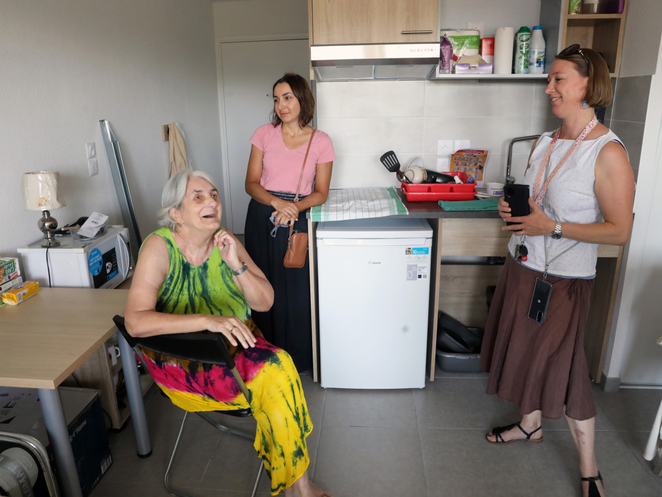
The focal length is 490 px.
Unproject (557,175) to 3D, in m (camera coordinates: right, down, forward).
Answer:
(0.75, -0.24, 1.62)

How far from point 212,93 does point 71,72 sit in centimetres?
227

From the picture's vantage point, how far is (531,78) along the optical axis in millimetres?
2502

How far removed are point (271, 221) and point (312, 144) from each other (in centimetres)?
42

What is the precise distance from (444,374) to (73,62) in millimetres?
2413

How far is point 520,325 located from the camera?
5.89 feet

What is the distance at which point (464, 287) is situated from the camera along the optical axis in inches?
112

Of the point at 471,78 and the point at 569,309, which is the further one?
the point at 471,78

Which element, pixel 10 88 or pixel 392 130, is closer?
pixel 10 88

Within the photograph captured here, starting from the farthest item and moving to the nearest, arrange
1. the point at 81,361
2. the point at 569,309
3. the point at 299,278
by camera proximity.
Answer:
the point at 299,278 > the point at 569,309 > the point at 81,361

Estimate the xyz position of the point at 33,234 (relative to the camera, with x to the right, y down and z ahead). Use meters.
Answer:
(-1.27, -0.06, 2.05)

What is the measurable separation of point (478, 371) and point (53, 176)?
86.6 inches

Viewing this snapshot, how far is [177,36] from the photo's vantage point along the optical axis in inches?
141

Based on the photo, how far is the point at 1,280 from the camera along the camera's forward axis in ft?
5.64

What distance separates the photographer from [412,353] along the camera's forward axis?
2.35 metres

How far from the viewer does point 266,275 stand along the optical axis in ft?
7.95

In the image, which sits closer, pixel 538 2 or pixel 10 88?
pixel 10 88

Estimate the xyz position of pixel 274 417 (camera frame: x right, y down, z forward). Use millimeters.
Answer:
(-172, 513, 1482)

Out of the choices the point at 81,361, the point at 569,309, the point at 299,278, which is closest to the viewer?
the point at 81,361

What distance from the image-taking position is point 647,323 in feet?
7.60

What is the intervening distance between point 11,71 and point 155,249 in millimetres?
1061

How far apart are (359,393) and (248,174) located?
1218 mm

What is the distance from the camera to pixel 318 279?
227cm
